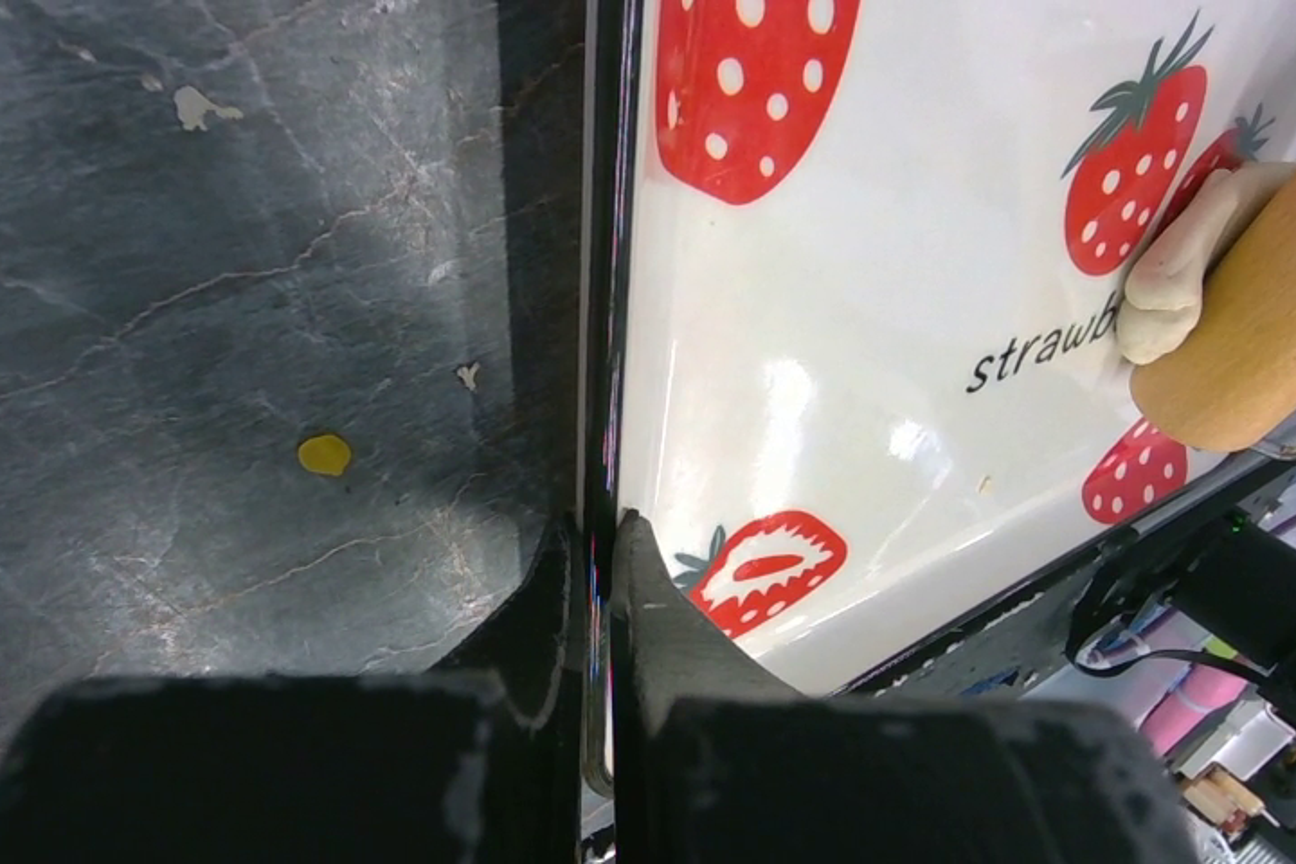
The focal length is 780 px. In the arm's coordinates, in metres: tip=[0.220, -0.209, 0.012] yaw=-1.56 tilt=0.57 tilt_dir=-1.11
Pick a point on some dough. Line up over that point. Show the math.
Dough: at (1183, 270)
Where the gripper would land: (584, 511)
Error right in the picture ≈ 0.175 m
Error up in the picture ≈ 0.016 m
Picture right, in the arm's axes = (cos(yaw), sin(yaw)) = (cos(-1.56), sin(-1.56)) = (0.011, -1.000)
Picture up, in the arm's axes = (-sin(yaw), cos(yaw)) = (1.000, 0.011)
Move = error right × picture right + error up × picture up = 0.175 × (0.011, -1.000) + 0.016 × (1.000, 0.011) = (0.018, -0.175) m
Goal = tip + move = (0.220, -0.209) + (0.018, -0.175) = (0.238, -0.384) m
Distance to move = √(0.018² + (-0.175)²) = 0.176 m
Lined up before moving (within 0.02 m)? 0.176 ≥ 0.02, so no
